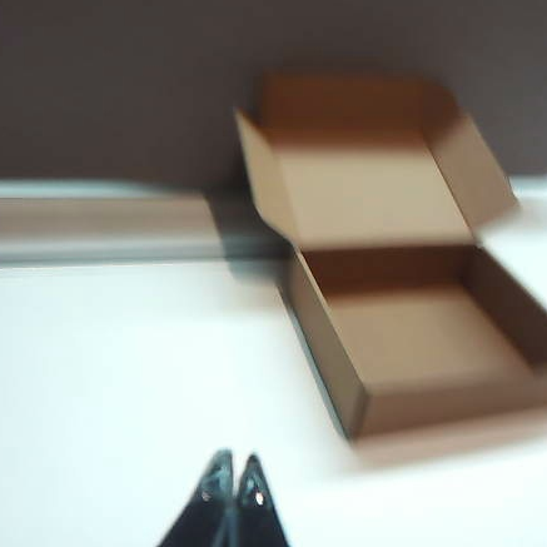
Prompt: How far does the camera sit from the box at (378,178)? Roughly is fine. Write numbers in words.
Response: Six hundred thirty-four millimetres

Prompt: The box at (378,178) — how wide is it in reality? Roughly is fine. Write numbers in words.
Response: Two hundred sixty-two millimetres

